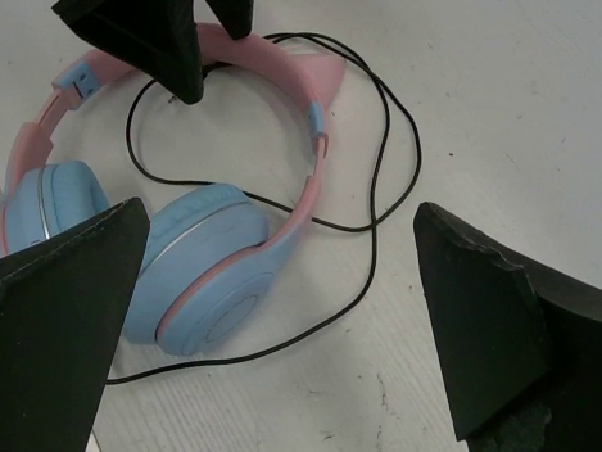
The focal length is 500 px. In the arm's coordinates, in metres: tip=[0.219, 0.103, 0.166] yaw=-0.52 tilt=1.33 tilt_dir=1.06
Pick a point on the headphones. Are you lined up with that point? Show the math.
Headphones: pixel (213, 260)
Where the gripper would land if lowered vertically: (292, 302)
Offset right in the picture ~ -0.034 m
Offset up in the picture ~ 0.008 m
Picture right, in the arm's axes = (cos(yaw), sin(yaw)) = (cos(-0.52), sin(-0.52)) = (0.868, -0.497)
Picture up, in the arm's axes = (-sin(yaw), cos(yaw)) = (0.497, 0.868)
Move = offset right * picture right + offset up * picture up = -0.034 * (0.868, -0.497) + 0.008 * (0.497, 0.868) = (-0.026, 0.024) m
New position = tip + move = (0.219, 0.103) + (-0.026, 0.024) = (0.193, 0.127) m
Distance to move = sqrt((-0.026)**2 + 0.024**2) = 0.035 m
Lined up (within 0.02 m)? 0.035 >= 0.02, so no
